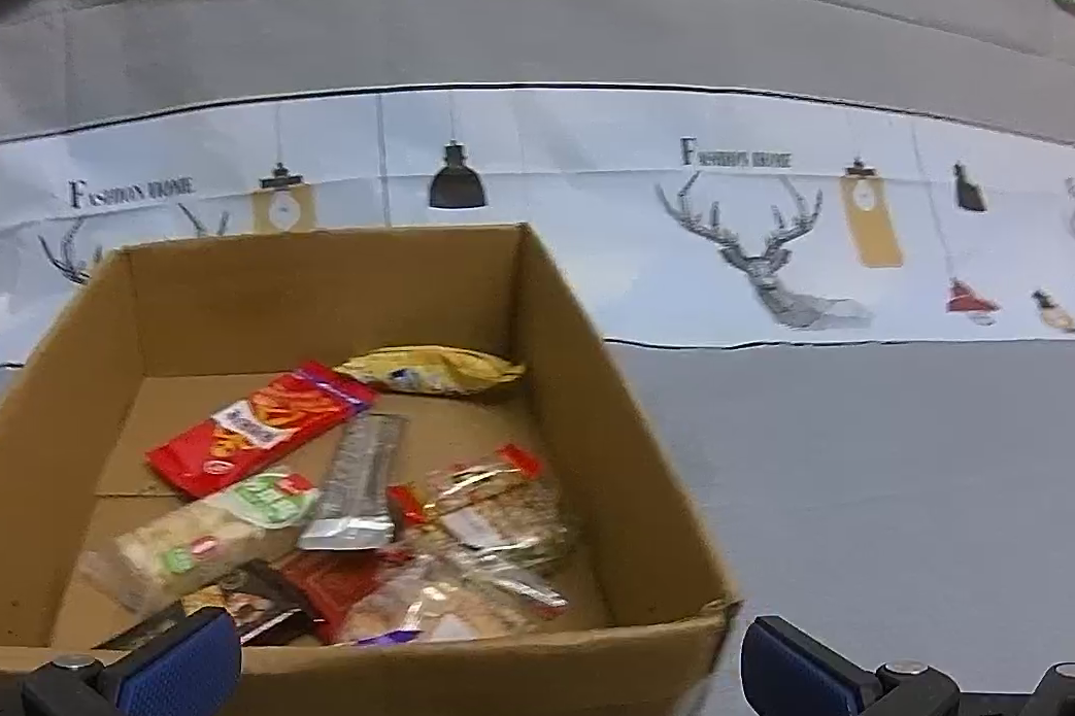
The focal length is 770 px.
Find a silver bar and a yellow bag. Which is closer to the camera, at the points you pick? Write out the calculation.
Silver bar: at (359, 492), depth ≈ 36.9 cm
Yellow bag: at (432, 370), depth ≈ 48.2 cm
Comparison: 36.9 < 48.2
Closer: silver bar
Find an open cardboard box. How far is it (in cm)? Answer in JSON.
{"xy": [457, 705], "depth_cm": 21.5}
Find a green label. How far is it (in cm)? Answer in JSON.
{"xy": [200, 540], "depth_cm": 33.7}
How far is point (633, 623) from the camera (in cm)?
30.2
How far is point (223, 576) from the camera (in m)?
0.34
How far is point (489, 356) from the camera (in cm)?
49.4
